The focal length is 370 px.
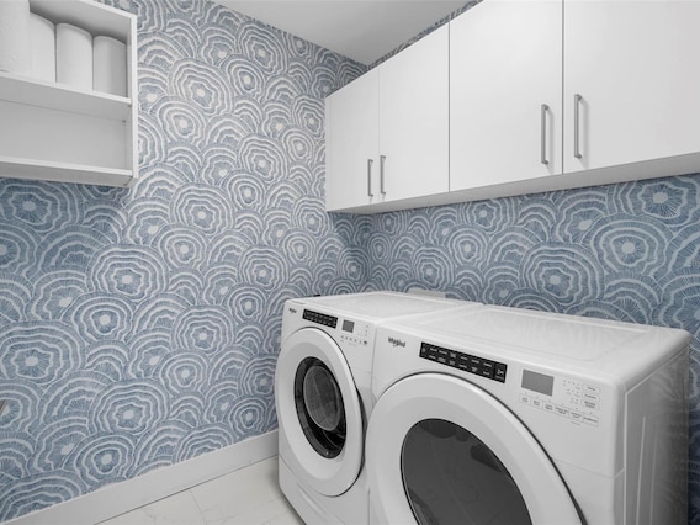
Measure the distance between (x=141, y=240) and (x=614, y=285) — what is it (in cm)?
196

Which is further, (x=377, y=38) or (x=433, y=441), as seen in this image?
(x=377, y=38)

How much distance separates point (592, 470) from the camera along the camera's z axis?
28.2 inches

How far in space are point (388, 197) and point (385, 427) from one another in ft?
3.55

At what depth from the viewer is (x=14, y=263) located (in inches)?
55.3

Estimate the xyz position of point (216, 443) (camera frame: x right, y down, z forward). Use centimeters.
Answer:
(-71, 95, 193)

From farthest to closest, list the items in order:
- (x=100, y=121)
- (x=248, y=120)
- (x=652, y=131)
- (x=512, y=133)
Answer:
(x=248, y=120)
(x=100, y=121)
(x=512, y=133)
(x=652, y=131)

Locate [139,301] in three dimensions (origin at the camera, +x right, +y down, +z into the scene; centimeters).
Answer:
(-97, 18, 169)

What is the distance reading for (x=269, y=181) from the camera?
6.79ft

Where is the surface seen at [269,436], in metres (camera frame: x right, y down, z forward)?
(-0.46, 1.00, 2.11)

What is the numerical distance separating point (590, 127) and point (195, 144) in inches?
64.7

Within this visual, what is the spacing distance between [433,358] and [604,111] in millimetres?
856

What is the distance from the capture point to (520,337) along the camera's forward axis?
41.7 inches

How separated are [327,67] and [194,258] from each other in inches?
56.2

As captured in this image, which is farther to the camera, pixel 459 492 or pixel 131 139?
pixel 131 139

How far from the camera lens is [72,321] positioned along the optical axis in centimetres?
153

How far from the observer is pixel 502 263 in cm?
175

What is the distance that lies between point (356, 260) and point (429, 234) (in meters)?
0.57

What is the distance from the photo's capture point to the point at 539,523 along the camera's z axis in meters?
0.77

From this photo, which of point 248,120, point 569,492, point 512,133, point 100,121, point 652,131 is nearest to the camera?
point 569,492

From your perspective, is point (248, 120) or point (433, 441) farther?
point (248, 120)

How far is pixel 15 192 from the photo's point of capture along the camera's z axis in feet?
4.59

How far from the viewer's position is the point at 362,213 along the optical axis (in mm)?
2466
